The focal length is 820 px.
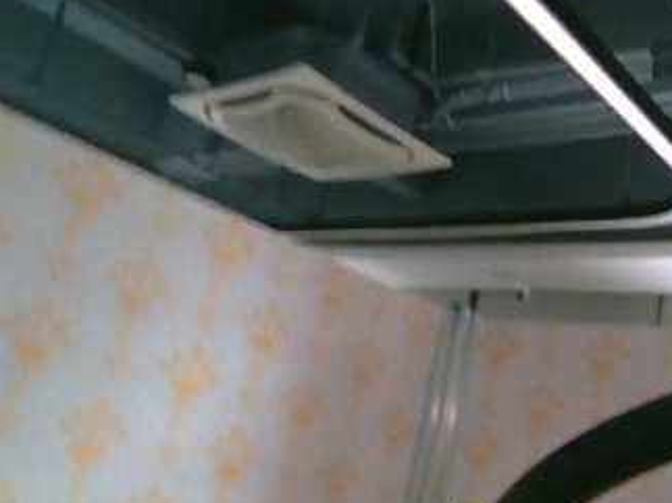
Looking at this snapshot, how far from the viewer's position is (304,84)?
322.7cm

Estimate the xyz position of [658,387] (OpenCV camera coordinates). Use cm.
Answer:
(32.8, 13.9, 79.8)

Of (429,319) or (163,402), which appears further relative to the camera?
(429,319)

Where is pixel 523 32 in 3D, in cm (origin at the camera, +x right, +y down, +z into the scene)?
(73.4, -86.3, 314.1)

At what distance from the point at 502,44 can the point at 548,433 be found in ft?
8.470

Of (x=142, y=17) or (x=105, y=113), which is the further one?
(x=105, y=113)

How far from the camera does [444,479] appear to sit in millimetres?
941

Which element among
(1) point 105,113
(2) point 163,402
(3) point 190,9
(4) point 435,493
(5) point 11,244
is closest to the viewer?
(5) point 11,244

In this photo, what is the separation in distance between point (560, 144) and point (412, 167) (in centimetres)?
69.6

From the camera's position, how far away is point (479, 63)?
3260 mm

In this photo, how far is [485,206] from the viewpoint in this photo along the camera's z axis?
12.720 feet

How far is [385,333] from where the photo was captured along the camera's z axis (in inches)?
36.32

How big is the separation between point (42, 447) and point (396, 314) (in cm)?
40.6

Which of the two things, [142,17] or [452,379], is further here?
[142,17]

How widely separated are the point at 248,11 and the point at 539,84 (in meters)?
1.328

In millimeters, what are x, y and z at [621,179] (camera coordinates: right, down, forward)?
(1237, -313, 3428)

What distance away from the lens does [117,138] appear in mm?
3901

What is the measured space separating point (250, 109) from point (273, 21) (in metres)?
0.452

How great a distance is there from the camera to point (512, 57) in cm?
313.6

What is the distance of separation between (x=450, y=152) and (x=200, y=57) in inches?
46.77

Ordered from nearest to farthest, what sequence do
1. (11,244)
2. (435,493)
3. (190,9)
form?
(11,244), (435,493), (190,9)

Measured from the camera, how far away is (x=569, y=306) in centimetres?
457.4

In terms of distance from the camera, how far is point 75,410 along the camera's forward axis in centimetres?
67.9
